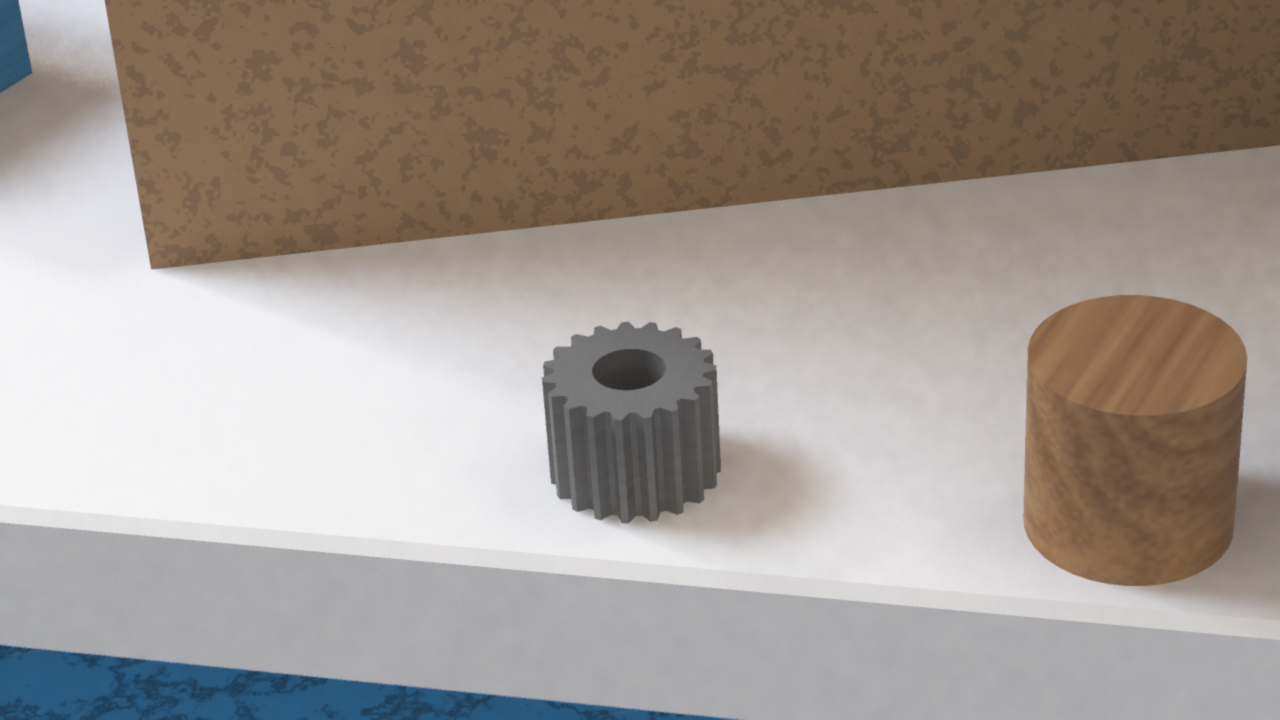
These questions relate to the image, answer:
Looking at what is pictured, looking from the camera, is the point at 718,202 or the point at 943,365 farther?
the point at 718,202

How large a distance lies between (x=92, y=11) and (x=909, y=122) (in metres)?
0.189

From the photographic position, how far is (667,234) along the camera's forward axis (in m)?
0.529

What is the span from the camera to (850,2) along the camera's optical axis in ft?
1.694

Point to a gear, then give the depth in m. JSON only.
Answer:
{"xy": [632, 421], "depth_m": 0.449}

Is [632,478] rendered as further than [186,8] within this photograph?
No

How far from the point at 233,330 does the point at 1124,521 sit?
0.545 feet

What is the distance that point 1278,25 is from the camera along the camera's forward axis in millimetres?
530

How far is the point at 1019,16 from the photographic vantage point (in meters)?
0.522

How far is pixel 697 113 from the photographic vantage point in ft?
1.722

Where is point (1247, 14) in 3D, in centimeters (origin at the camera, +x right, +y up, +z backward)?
(11.0, 6.3, -52.8)

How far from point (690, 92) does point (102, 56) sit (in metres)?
0.143

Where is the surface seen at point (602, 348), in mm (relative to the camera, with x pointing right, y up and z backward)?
(-6, 2, -463)

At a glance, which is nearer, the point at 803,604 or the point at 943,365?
the point at 803,604

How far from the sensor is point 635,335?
18.33 inches

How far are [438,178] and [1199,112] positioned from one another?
14.1 centimetres

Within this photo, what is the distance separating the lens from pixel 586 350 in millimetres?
463

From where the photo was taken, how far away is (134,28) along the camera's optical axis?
1.646ft
